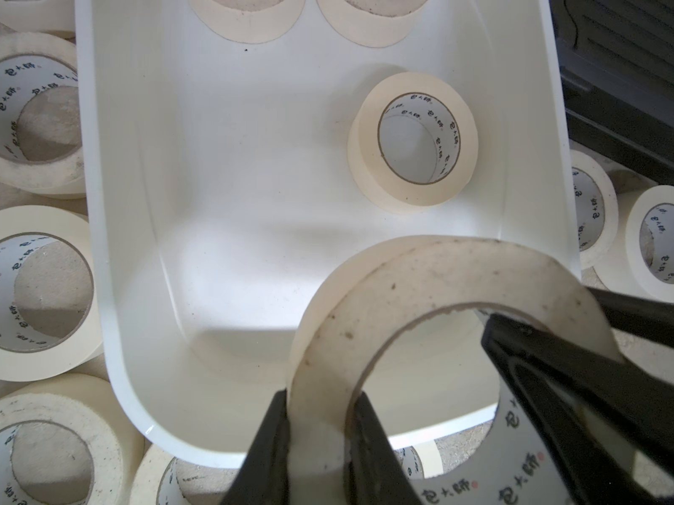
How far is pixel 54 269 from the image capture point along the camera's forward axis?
0.734ft

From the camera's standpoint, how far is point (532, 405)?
9.6 centimetres

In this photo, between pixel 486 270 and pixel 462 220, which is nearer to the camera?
pixel 486 270

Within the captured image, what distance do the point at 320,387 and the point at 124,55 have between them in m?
0.240

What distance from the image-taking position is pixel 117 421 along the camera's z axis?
207 millimetres

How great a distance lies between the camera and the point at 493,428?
0.411ft

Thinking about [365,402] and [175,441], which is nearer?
[365,402]

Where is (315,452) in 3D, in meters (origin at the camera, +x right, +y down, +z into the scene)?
(-0.006, 0.052, 0.079)

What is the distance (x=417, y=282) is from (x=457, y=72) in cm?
31.0

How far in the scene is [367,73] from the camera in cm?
29.0

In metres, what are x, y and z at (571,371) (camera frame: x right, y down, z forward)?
(0.062, 0.030, 0.079)

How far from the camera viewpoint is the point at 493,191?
0.918 feet

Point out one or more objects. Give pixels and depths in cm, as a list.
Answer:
- white storage box [249, 174]: 25.9 cm

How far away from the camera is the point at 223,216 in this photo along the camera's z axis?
0.252 meters

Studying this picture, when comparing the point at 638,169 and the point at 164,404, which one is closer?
the point at 164,404

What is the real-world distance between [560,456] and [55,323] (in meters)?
0.327

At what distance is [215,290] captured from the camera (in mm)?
247
